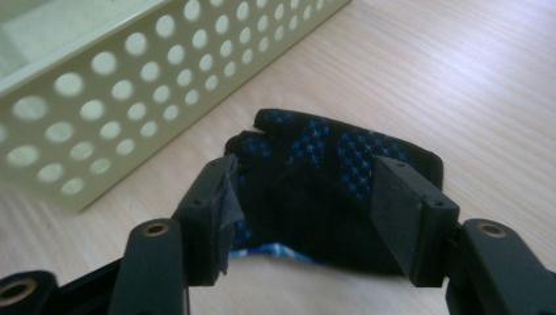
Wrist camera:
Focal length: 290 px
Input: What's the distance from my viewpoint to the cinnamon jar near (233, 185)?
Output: This image doesn't seem to have a cinnamon jar in it.
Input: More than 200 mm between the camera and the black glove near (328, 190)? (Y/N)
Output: N
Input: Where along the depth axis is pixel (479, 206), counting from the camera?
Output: 153 mm
